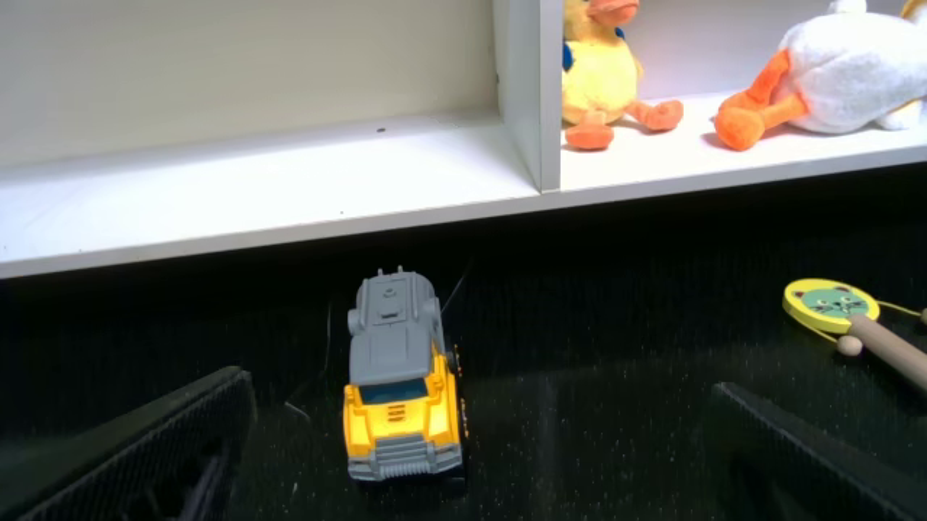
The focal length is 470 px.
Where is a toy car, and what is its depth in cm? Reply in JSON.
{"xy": [403, 414], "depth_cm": 22.3}
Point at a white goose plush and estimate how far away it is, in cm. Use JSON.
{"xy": [842, 80], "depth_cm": 29.5}
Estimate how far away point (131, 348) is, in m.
0.359
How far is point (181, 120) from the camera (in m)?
0.440
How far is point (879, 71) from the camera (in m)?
0.291
